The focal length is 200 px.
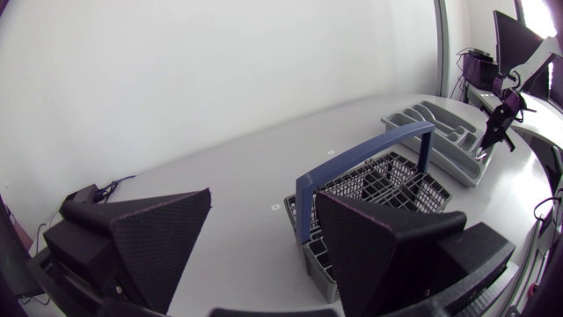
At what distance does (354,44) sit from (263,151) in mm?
595

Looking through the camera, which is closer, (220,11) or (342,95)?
(220,11)

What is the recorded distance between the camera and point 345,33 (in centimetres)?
69.6

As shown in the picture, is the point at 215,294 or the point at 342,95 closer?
the point at 215,294

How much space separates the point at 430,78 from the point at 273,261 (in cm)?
141.4

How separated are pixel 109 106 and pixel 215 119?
1.376 feet

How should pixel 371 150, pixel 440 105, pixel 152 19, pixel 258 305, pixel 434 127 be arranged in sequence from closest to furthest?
pixel 371 150, pixel 434 127, pixel 258 305, pixel 152 19, pixel 440 105

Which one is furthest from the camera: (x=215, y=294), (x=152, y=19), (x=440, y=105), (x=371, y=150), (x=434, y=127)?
(x=440, y=105)

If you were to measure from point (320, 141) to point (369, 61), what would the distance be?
50.6 cm

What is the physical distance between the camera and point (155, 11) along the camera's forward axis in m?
0.457

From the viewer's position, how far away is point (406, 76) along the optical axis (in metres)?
0.902

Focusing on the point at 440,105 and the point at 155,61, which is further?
the point at 440,105

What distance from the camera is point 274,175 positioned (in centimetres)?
51.9

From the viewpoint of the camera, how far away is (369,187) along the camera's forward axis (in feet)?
0.864

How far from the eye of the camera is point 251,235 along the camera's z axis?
369mm

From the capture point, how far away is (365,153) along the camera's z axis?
179 mm

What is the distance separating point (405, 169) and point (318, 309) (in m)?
0.261

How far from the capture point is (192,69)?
1.941 feet

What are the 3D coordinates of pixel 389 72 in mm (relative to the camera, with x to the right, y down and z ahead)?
(593, -362, 850)

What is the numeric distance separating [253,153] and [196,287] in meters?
0.434

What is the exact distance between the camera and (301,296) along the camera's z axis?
9.57 inches

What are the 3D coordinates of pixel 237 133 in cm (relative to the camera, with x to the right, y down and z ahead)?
(-13.4, -3.9, 74.8)

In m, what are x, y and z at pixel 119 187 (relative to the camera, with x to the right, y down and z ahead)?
(-0.616, 0.174, 0.610)
